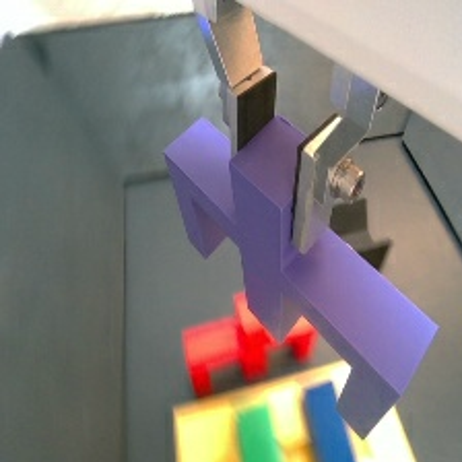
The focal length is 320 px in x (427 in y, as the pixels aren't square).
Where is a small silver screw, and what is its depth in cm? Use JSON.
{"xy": [347, 180], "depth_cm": 11.5}
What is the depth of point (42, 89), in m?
0.508
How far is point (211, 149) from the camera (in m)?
0.200
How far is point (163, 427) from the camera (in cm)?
39.1
